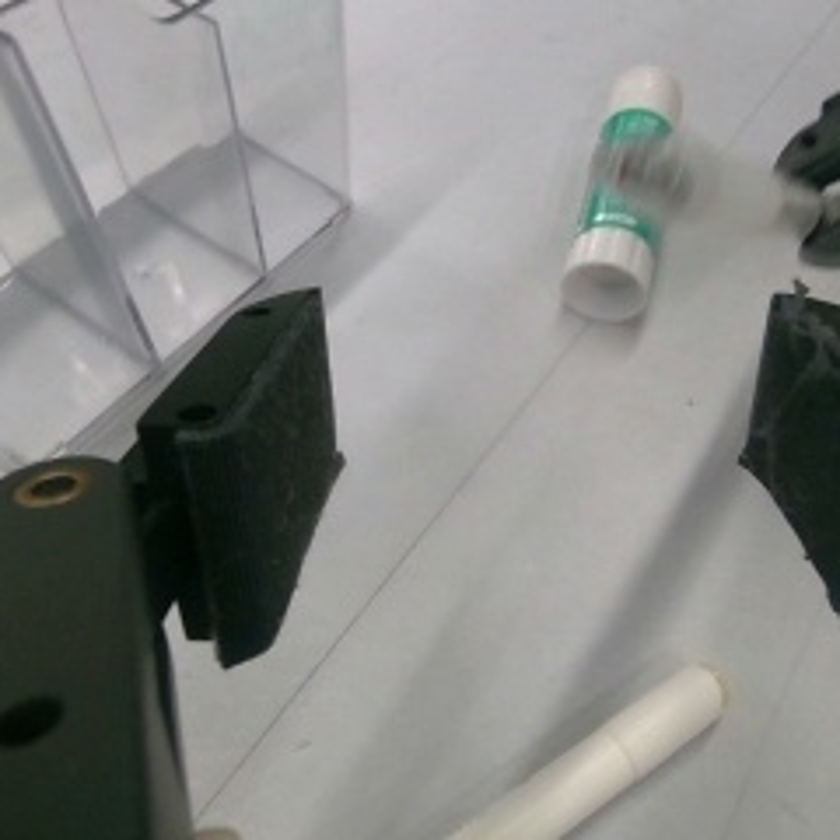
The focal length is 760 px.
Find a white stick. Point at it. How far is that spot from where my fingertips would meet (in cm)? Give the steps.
Where the fingertips would meet: at (526, 387), depth ≈ 10.8 cm
White stick: at (582, 778), depth ≈ 15.3 cm
Ahead = object depth - fingertip depth = 15.3 - 10.8 = 4.5 cm
Right of the fingertips ≈ 1.3 cm
Down from the fingertips ≈ 7.7 cm
Distance = √(ahead² + right² + down²) = √(4.5² + 1.3² + 7.7²) = 9.0 cm
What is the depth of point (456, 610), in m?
0.18
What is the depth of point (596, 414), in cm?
21.2
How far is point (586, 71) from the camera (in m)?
0.30
